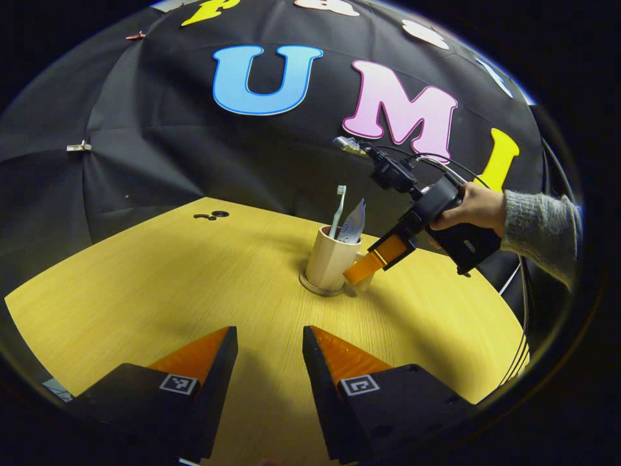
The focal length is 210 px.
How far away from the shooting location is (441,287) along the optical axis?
46.4 centimetres

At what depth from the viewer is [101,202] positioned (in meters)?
0.409

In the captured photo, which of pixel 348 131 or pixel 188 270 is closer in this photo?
pixel 188 270

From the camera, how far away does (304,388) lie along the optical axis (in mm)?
167

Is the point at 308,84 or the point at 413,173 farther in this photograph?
the point at 413,173

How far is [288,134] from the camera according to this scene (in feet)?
1.741

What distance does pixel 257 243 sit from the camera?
47.1cm

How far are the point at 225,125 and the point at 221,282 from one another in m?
0.520

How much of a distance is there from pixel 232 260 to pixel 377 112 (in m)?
0.578

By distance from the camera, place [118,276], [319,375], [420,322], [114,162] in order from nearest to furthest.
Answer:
[319,375] → [118,276] → [420,322] → [114,162]

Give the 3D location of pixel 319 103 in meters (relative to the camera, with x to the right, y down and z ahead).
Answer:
(0.045, -0.405, 0.473)

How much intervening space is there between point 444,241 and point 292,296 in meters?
0.254

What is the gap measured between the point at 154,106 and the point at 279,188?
22.61 inches

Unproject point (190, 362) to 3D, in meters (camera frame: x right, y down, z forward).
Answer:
(-0.062, 0.082, 0.079)

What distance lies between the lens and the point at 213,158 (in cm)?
58.1

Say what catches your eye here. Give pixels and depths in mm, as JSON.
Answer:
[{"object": "white-and-blue toothpaste tube", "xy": [353, 221], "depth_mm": 346}, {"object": "yellow wooden desktop", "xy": [169, 285], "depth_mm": 256}, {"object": "round coaster", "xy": [318, 290], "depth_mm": 351}, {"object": "beige cup", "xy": [329, 262], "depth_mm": 334}]

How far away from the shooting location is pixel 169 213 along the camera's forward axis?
0.494 metres

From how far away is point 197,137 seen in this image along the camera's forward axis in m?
0.526
